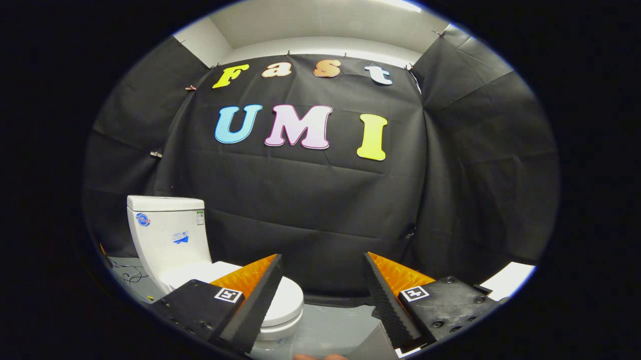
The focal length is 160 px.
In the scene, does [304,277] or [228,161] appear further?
[228,161]

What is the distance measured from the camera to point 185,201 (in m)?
0.443

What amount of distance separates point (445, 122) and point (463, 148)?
0.210m

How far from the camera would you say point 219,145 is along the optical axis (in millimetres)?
900

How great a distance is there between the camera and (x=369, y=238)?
73.7 centimetres

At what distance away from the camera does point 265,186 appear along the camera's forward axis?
32.49 inches

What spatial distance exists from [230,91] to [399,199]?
1.489 m

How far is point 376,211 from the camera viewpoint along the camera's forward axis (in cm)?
75.9

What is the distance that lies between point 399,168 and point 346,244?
0.511 m

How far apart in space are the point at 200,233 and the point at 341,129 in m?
0.892

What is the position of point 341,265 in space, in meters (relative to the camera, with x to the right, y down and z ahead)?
(0.105, 0.497, 0.725)

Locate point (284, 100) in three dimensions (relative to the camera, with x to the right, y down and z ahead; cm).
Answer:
(-23.4, -58.6, 93.1)

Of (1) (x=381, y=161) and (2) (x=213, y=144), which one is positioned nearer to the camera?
(1) (x=381, y=161)

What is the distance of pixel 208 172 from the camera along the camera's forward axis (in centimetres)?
86.8

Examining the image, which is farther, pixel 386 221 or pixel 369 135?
pixel 369 135

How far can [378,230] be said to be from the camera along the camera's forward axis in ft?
2.426

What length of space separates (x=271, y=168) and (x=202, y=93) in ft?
4.170

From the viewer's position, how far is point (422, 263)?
53.2 centimetres

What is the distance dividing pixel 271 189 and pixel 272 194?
34mm

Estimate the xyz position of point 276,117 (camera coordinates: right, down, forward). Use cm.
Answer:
(-26.7, -43.4, 90.6)

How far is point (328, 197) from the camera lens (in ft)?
2.596
